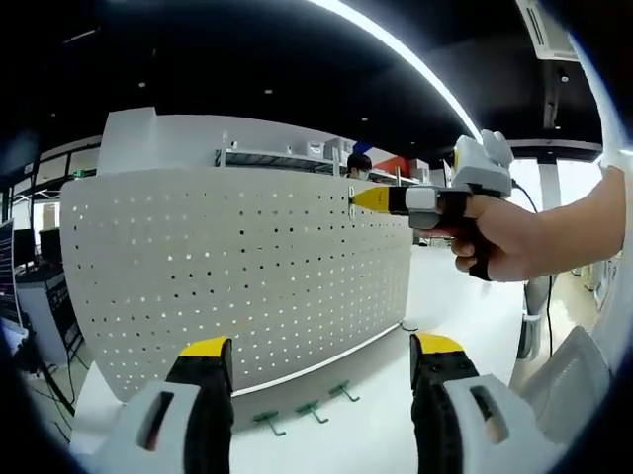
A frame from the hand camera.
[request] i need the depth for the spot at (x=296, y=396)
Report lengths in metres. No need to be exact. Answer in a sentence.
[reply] The camera is separated from the spot at (x=296, y=396) by 0.29 metres.
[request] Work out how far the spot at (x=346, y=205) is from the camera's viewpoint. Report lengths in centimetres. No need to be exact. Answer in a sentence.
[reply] The range from the camera to the spot at (x=346, y=205) is 38 centimetres.
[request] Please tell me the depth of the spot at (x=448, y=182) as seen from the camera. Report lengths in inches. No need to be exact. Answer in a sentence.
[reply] Relative to the camera, the spot at (x=448, y=182) sits at a depth of 69 inches.
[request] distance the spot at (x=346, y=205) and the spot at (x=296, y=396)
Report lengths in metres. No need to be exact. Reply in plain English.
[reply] Straight-line distance, the spot at (x=346, y=205) to the spot at (x=296, y=396): 0.36 metres.
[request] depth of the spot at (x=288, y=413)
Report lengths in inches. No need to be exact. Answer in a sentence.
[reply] The depth of the spot at (x=288, y=413) is 10 inches.
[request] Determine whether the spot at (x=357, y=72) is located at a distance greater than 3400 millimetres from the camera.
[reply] No
